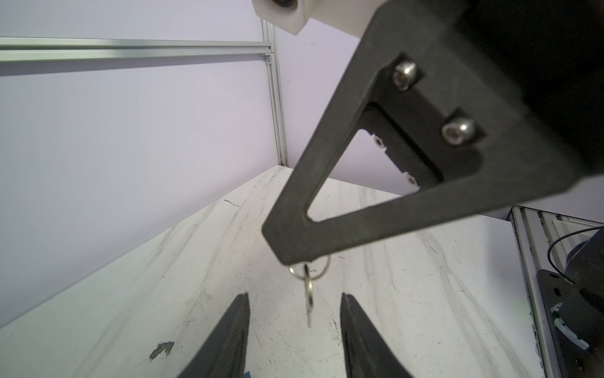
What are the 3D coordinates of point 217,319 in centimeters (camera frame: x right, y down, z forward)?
(-12.9, 20.3, 34.6)

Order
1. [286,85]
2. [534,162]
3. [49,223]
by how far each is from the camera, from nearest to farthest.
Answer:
1. [534,162]
2. [49,223]
3. [286,85]

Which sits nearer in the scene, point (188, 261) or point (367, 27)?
point (367, 27)

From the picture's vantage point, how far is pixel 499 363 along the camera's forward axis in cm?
26.9

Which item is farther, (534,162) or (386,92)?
(386,92)

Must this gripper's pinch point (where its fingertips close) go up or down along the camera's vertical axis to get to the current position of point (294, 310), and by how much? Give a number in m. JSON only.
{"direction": "down", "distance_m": 0.139}

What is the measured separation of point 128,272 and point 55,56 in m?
0.38

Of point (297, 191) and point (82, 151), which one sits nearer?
point (297, 191)

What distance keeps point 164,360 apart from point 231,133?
0.55 metres

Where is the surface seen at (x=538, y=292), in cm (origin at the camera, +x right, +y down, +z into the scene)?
(39.2, 16.0, 34.3)

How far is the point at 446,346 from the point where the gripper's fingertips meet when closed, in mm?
320

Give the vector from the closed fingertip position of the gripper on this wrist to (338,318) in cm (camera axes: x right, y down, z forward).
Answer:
(6.6, 14.3, 23.8)

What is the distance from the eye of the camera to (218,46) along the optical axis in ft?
1.85

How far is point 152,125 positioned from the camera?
50.2 cm

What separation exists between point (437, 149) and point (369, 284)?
366mm

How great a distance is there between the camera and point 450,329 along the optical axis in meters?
0.30

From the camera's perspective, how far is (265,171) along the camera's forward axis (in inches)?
32.20

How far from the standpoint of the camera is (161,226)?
1.853 ft

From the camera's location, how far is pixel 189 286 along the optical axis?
1.325ft

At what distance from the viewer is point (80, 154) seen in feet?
1.36

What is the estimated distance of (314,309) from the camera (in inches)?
13.66

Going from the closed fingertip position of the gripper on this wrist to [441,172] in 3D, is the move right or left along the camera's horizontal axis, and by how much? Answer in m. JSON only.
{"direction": "right", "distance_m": 0.054}

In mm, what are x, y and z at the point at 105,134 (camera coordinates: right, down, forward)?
(-394, -99, 437)

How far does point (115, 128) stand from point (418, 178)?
1.882ft

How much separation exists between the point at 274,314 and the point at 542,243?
0.54m

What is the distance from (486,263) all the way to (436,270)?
9.5cm

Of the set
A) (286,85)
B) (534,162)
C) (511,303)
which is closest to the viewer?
(534,162)
